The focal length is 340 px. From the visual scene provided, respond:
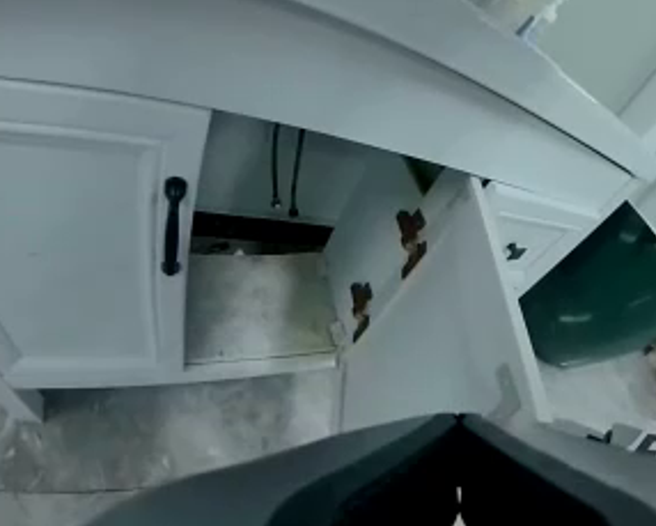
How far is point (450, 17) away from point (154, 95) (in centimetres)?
21.0

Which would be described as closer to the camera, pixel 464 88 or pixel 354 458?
pixel 354 458

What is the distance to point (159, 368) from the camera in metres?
0.547

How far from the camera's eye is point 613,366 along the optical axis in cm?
122.2

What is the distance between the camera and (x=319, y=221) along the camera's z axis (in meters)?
0.918

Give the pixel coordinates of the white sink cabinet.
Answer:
(33, 237)

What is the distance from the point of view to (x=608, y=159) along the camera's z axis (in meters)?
0.360

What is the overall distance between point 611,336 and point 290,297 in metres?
0.902

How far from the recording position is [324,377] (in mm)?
840

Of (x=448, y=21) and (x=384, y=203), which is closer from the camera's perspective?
(x=448, y=21)

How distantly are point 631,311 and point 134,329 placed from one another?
1050mm

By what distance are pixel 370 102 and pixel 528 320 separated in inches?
42.52

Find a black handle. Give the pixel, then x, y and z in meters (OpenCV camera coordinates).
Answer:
[175,223], at (-0.133, -0.032, 0.309)

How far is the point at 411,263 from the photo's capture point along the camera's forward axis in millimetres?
463

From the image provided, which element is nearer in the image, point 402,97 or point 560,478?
point 560,478

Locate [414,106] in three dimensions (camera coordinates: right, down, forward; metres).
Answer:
(0.066, -0.132, 0.270)

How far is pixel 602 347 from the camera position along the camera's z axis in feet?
2.755

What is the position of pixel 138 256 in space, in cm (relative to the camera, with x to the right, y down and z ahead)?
(-19.1, -0.6, 35.7)

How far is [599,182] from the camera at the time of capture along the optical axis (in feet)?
1.316
